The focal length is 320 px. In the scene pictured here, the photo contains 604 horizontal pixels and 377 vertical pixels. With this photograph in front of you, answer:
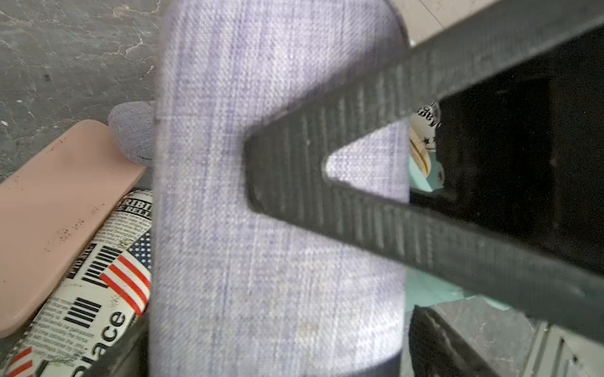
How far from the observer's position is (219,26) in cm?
6.1

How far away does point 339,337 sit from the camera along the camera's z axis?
7.2 centimetres

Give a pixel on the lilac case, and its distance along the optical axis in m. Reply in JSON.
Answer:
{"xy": [267, 31], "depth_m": 0.061}

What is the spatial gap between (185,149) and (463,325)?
0.526 metres

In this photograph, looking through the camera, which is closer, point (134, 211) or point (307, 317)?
point (307, 317)

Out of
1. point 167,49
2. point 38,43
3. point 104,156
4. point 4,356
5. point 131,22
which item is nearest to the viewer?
point 167,49

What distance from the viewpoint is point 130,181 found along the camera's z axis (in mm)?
274

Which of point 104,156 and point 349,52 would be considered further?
point 104,156

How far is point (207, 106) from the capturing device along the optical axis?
62 mm

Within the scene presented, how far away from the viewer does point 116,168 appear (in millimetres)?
271

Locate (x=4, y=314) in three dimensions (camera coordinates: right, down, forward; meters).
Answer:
(-0.183, 0.072, 0.194)

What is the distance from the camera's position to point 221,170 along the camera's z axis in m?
0.065

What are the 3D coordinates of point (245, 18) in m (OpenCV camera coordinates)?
(-0.011, -0.032, 0.061)

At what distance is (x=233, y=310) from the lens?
0.068m

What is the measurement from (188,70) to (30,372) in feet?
0.730

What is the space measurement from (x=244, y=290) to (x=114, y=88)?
36.4cm

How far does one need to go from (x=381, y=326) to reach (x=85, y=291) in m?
0.223

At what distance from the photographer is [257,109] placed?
6.3 centimetres
